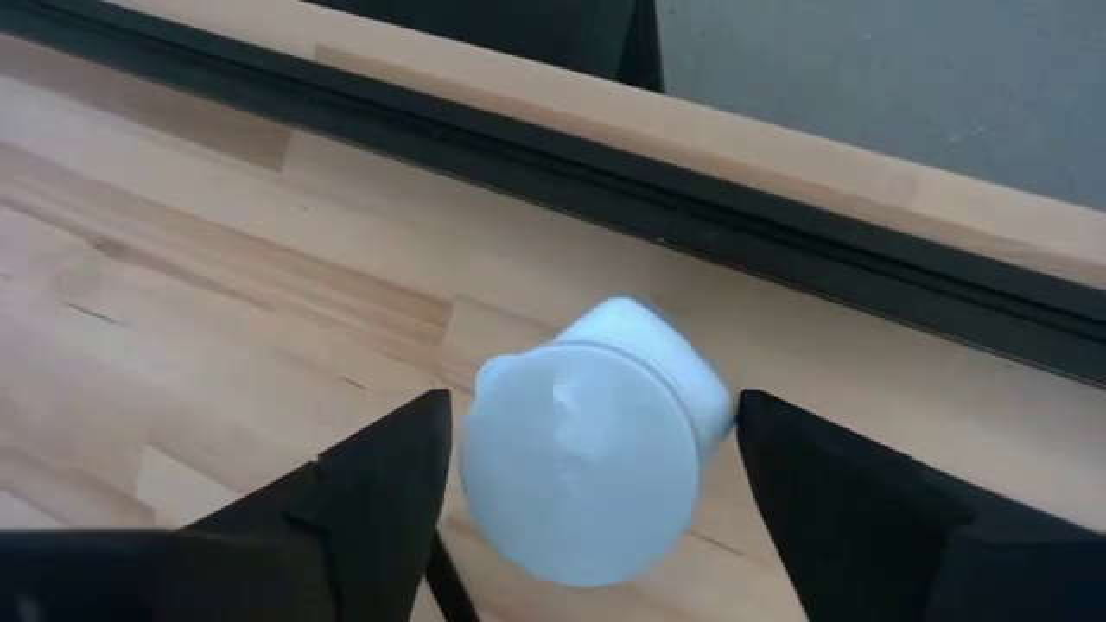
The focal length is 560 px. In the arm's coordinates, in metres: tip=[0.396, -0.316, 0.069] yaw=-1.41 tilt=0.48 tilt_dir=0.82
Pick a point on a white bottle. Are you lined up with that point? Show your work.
White bottle: pixel (600, 417)
Going straight down, the gripper lands at: (603, 408)
Error right in the picture ≈ 0.003 m
Error up in the picture ≈ 0.001 m
Picture right, in the arm's axes = (cos(yaw), sin(yaw)) = (cos(-1.41), sin(-1.41)) = (0.160, -0.987)
Picture up, in the arm's axes = (-sin(yaw), cos(yaw)) = (0.987, 0.160)
Move = error right × picture right + error up × picture up = 0.003 × (0.160, -0.987) + 0.001 × (0.987, 0.160) = (0.001, -0.003) m
Goal = tip + move = (0.396, -0.316) + (0.001, -0.003) = (0.397, -0.319) m
Length of the move = √(0.001² + (-0.003)²) = 0.003 m
Lined up (within 0.02 m)? 0.003 < 0.02, so yes
